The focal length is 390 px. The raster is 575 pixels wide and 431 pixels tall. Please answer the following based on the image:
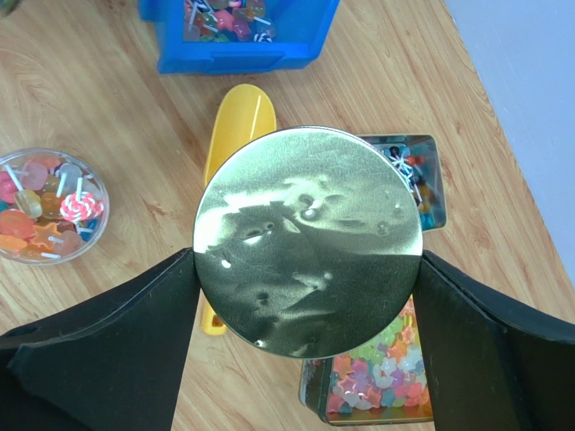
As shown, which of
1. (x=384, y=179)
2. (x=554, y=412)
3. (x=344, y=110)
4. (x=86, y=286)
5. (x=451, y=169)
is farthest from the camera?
(x=451, y=169)

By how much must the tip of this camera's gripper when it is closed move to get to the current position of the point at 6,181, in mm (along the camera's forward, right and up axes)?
(130, -205, 41)

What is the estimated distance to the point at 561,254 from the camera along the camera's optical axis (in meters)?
0.61

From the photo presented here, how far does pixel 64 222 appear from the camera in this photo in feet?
0.97

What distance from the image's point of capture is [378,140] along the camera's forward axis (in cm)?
43.8

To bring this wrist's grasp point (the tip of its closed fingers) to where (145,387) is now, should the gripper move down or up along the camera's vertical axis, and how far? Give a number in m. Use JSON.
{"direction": "down", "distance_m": 0.028}

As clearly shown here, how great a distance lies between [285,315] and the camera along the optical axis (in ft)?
0.45

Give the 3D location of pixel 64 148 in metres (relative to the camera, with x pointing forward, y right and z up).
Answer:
(0.335, -0.190, 0.057)

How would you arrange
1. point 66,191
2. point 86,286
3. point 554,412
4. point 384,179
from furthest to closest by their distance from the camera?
point 86,286 > point 66,191 > point 384,179 > point 554,412

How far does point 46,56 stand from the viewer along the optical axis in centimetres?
33.4

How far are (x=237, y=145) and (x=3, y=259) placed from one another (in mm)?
211

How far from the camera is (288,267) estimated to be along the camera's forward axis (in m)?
0.13

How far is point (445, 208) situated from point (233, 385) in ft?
1.02

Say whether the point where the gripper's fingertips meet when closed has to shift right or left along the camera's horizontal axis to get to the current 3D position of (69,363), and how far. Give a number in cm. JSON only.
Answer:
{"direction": "left", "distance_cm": 4.4}

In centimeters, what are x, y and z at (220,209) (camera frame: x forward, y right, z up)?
(13.4, -2.3, 0.2)

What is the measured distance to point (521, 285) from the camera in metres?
0.57

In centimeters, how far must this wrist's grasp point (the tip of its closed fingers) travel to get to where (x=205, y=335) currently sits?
25.6

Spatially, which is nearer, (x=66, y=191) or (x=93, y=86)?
(x=66, y=191)

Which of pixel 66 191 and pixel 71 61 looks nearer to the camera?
pixel 66 191

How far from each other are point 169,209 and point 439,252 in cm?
34.7

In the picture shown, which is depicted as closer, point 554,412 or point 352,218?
point 554,412

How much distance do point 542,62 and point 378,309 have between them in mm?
523

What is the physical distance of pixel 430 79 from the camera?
523mm

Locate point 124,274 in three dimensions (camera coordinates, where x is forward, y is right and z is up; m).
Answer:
(0.346, -0.144, -0.052)

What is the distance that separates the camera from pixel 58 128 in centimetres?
33.4

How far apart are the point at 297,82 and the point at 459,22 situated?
0.963ft

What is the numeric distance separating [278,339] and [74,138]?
0.29 meters
